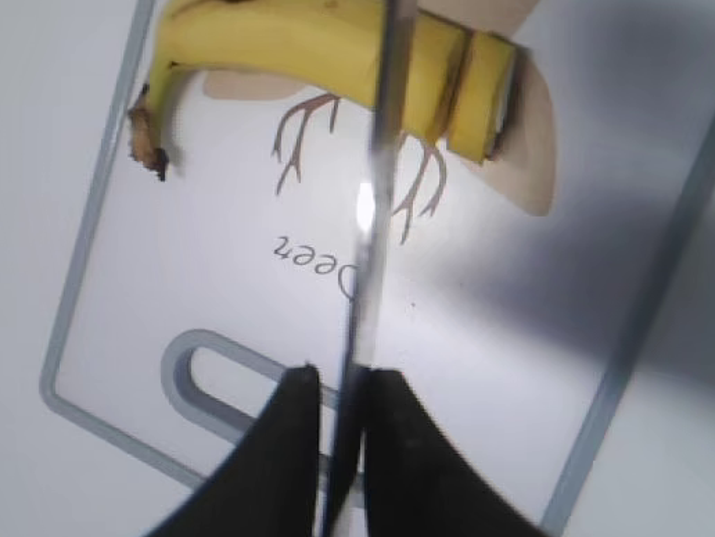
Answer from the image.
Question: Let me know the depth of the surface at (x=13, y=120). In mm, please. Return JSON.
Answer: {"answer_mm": 309}

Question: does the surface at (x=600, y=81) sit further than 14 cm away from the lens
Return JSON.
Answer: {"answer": true}

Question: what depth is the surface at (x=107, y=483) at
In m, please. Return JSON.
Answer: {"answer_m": 0.323}

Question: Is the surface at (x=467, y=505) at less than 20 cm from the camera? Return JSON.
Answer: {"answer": true}

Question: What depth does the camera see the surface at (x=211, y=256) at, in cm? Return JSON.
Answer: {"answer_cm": 28.5}

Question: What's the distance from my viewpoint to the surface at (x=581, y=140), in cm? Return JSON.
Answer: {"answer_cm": 23.5}

